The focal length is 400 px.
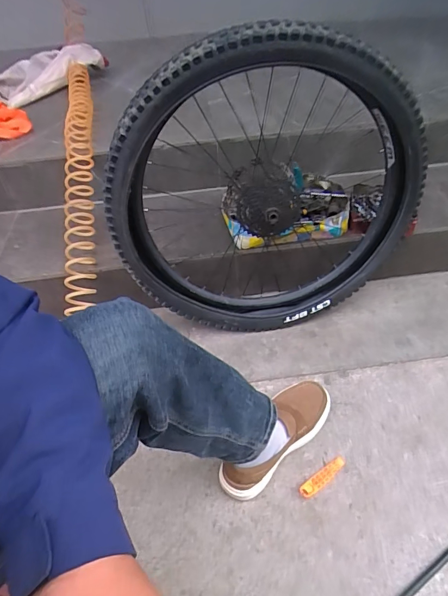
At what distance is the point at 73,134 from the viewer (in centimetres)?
107.2

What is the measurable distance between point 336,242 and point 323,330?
21.3 centimetres

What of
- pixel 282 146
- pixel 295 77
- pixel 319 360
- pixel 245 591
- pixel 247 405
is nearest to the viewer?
pixel 247 405

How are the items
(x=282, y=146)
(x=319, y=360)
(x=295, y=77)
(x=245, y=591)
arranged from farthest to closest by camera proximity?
(x=282, y=146)
(x=319, y=360)
(x=295, y=77)
(x=245, y=591)

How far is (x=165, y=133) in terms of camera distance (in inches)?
38.03

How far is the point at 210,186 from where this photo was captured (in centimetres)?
114.3

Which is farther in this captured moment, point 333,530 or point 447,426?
point 447,426

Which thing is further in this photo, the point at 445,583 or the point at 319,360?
the point at 319,360

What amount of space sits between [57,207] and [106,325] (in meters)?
0.87

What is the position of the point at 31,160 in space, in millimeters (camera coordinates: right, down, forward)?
(-516, -369, 1080)

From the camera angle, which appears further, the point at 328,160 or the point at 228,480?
the point at 328,160

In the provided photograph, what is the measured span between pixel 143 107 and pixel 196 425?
0.51 meters

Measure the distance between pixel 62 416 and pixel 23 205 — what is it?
1040mm

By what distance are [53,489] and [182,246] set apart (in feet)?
2.61

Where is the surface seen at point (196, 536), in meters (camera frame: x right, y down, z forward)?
(-0.049, 0.417, 0.704)

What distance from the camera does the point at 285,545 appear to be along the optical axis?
682 millimetres

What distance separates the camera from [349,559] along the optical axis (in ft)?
2.16

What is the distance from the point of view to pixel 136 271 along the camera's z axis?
856mm

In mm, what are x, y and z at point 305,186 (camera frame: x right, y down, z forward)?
(211, -288, 1040)

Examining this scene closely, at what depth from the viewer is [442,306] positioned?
3.237 feet

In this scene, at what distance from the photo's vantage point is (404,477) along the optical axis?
0.74m

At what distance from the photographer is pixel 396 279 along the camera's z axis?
3.475 feet

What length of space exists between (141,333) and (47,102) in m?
1.23
